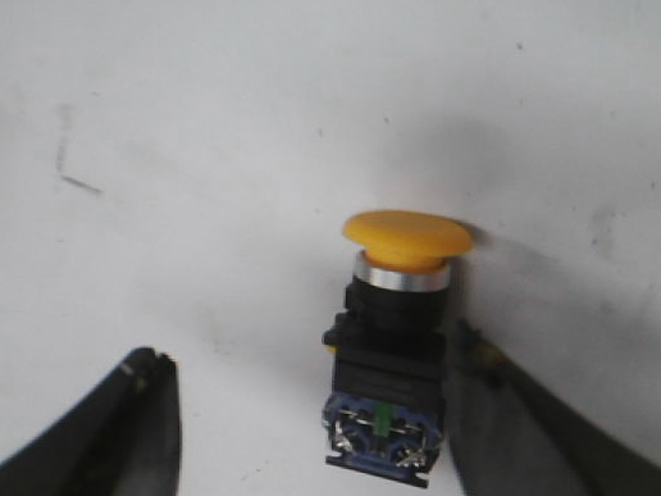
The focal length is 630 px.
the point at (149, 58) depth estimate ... 21 cm
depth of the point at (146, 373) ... 11 cm
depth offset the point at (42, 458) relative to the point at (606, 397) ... -13 cm
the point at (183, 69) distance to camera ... 21 cm
